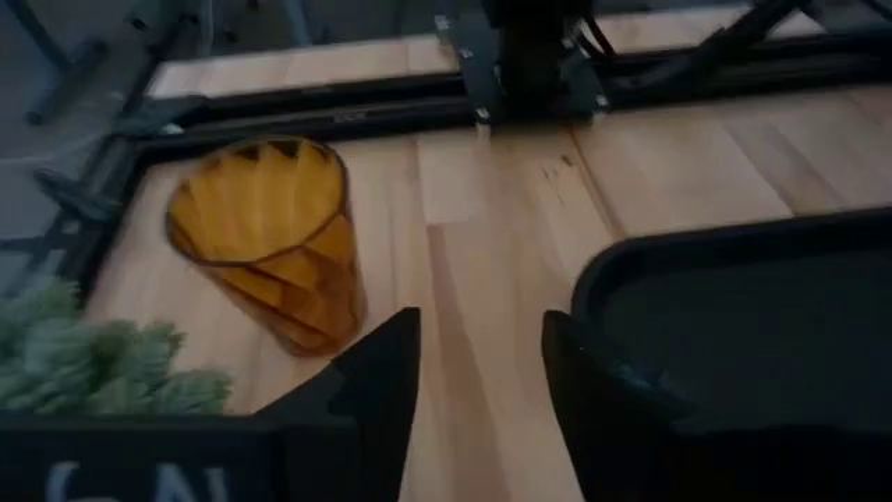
Right now, the amber cup is 5 inches from the gripper tips.
